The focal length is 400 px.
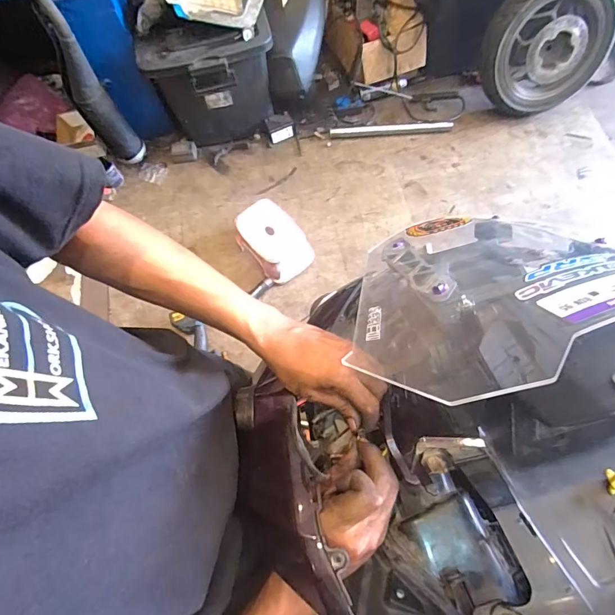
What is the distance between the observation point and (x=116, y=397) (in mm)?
262

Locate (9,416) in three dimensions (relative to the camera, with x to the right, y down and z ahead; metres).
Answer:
(-0.139, 0.051, 0.190)

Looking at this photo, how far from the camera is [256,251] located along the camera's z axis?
4.984 feet

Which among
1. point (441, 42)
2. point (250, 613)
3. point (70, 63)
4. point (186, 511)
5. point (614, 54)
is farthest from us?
point (614, 54)

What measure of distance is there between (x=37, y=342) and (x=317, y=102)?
1845 mm

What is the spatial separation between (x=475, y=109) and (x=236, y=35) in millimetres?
1075

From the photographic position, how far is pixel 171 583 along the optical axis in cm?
26.3

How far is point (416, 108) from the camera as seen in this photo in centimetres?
187.0

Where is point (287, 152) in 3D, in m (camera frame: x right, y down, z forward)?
(-0.090, -0.704, 1.827)

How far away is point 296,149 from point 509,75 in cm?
93.8

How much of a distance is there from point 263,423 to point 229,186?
5.189ft

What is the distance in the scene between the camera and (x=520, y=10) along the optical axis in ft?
4.755

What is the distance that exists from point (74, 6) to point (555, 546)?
77.24 inches

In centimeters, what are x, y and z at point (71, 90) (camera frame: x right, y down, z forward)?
(-89.0, -81.9, 153.3)

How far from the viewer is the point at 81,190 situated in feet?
0.981

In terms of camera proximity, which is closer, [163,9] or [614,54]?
[163,9]

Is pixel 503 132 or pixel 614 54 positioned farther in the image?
pixel 614 54

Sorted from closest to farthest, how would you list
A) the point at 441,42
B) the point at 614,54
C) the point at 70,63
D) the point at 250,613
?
the point at 250,613
the point at 70,63
the point at 441,42
the point at 614,54

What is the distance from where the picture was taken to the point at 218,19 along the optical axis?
1441 mm

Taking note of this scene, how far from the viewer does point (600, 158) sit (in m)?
1.736

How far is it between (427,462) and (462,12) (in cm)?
190.2

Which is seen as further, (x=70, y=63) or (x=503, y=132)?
(x=503, y=132)

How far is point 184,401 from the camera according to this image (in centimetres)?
31.0
